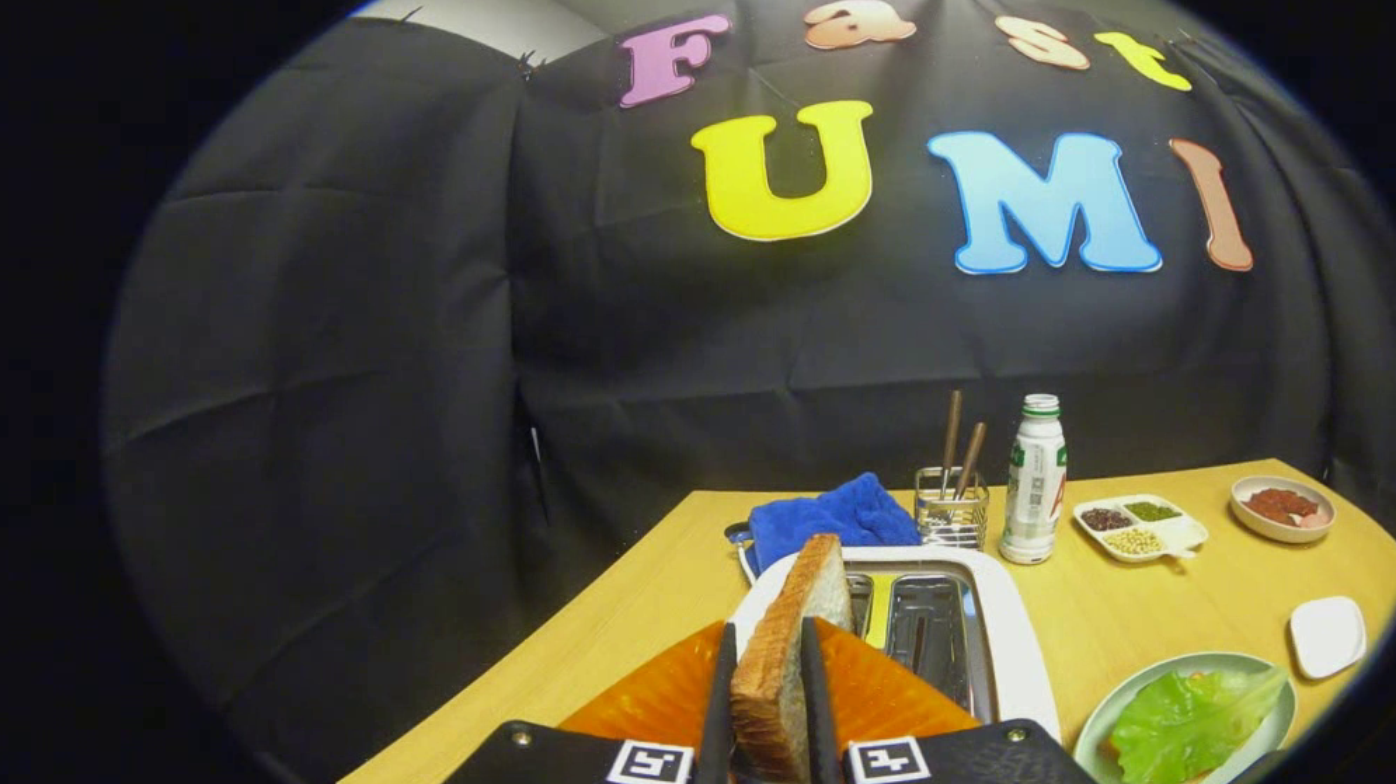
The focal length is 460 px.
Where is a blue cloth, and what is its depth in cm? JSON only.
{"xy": [857, 512], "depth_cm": 47.8}
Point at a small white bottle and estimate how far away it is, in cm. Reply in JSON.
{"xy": [1038, 449], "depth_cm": 40.4}
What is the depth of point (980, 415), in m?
0.639
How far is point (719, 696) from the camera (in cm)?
9.5
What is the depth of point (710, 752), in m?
0.071
